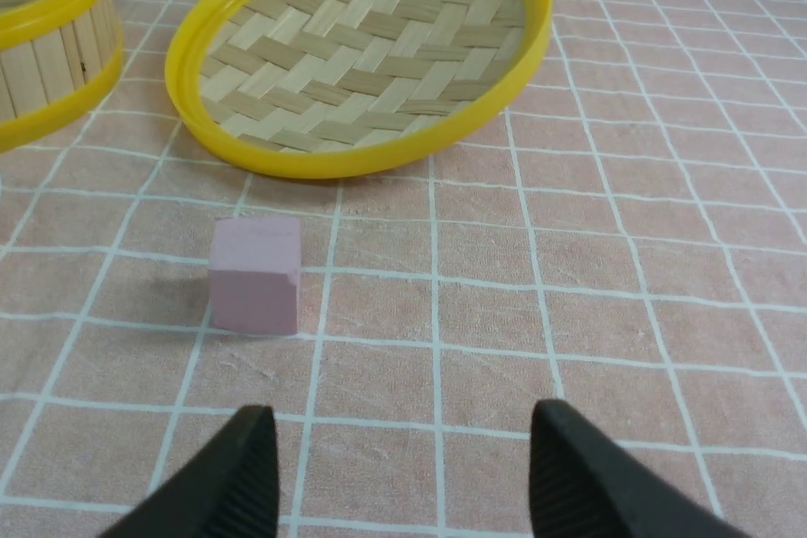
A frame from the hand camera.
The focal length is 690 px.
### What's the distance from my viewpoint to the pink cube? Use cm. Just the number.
27.3

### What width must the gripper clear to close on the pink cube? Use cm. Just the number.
3.5

